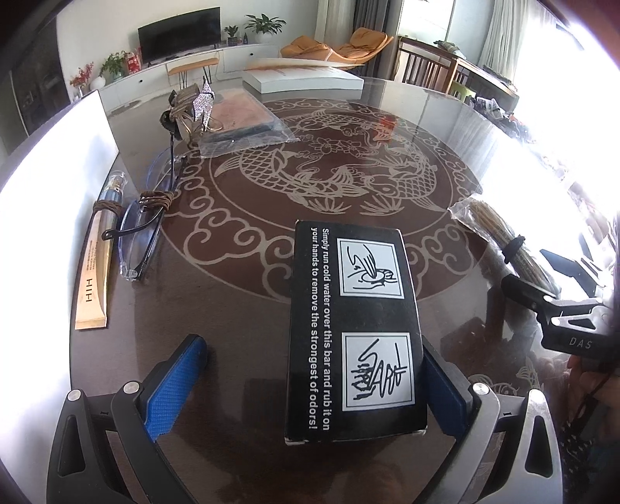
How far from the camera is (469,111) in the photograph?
17.87 inches

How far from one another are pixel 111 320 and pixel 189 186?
0.128 meters

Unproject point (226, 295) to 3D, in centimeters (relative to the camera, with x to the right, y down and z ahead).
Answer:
(-4.5, 1.5, 13.5)

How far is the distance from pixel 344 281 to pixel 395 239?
0.135 feet

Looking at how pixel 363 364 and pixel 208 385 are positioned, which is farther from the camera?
pixel 208 385

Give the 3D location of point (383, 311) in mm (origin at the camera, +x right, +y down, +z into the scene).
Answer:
(34, 18, 98)

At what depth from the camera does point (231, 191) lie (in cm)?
18.0

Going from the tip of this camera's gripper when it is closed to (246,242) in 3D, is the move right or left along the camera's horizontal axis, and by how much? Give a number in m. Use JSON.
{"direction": "left", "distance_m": 0.038}

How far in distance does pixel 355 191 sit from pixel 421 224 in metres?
0.061

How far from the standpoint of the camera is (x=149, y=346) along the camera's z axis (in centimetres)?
11.4

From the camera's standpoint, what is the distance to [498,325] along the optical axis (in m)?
0.133

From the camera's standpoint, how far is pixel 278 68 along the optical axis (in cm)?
34.9

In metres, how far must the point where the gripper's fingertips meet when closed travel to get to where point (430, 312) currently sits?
0.083

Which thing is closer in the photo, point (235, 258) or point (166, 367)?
point (166, 367)

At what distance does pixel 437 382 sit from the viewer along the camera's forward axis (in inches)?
2.99

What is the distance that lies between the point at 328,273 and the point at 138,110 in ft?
1.685

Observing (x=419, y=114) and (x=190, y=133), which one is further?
(x=419, y=114)

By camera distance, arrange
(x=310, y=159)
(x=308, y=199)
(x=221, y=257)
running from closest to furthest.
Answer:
(x=221, y=257), (x=308, y=199), (x=310, y=159)

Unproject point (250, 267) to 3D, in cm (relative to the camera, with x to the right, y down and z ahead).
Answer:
(-3.3, -0.1, 14.5)

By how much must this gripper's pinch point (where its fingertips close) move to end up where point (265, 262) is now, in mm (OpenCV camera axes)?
(-24, -39, 18)

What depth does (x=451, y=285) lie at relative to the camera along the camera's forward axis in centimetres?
14.8

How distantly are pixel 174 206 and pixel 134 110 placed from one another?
0.399 metres

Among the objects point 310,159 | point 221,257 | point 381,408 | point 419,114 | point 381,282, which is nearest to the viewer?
point 381,408

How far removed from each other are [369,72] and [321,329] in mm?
2811

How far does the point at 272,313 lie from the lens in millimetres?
131

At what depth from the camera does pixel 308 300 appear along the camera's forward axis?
0.099 meters

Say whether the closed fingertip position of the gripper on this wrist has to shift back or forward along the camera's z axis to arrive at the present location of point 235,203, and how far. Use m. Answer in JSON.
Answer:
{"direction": "forward", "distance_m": 0.043}
